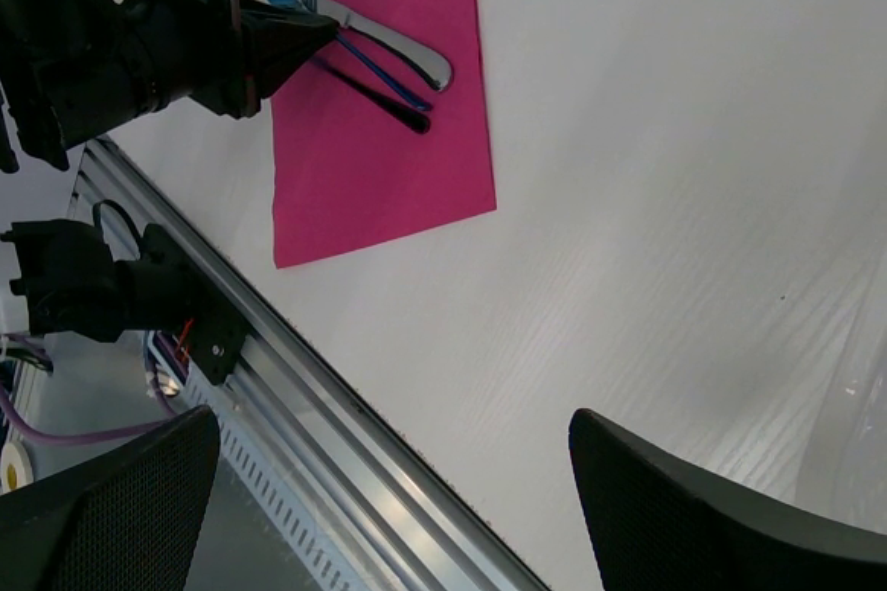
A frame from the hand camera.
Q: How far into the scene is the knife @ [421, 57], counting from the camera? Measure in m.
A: 0.380 metres
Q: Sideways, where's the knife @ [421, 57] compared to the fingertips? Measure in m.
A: Right: 0.014 metres
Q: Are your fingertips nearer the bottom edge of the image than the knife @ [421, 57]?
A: Yes
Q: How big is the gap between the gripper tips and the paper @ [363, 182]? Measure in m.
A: 0.304 metres
